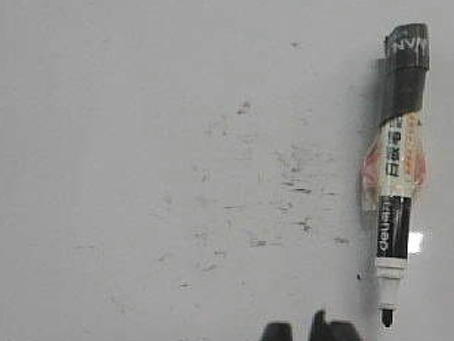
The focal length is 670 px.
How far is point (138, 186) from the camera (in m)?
0.334
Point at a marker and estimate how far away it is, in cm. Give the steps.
Location: (398, 158)
Endpoints: (389, 326), (400, 27)
Apparent size = sqrt((400 - 389)^2 + (326 - 27)^2) = 299 px
True size ≈ 13.9 cm
Depth = focal length * true size / apparent size = 670 * 13.9 / 299 = 31.1 cm
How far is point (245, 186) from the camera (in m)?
0.334
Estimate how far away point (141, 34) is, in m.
0.344
